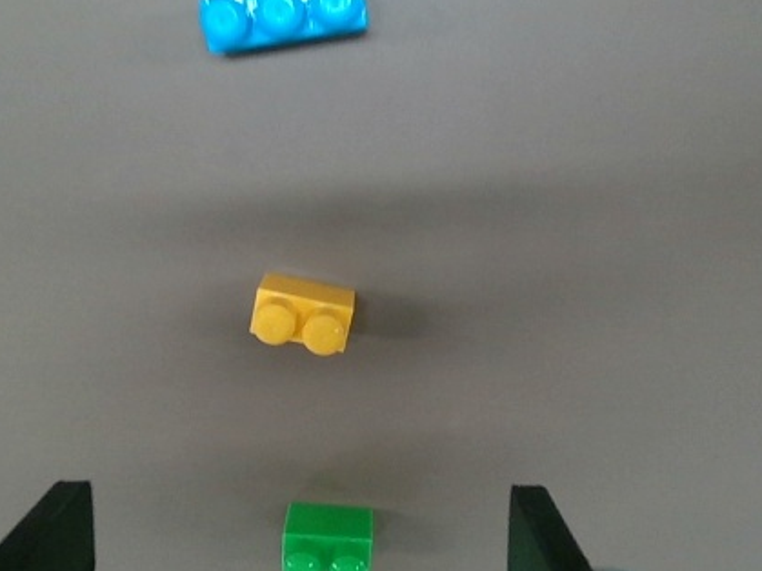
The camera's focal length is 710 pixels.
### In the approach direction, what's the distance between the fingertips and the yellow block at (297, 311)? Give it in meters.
~0.285 meters

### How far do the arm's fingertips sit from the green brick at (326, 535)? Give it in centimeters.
~36.2 centimeters

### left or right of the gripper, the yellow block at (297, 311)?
left

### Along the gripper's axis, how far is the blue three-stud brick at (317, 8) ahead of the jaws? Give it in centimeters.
~25.2 centimeters

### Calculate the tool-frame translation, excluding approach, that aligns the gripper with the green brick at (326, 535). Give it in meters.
left by 0.006 meters, down by 0.178 meters

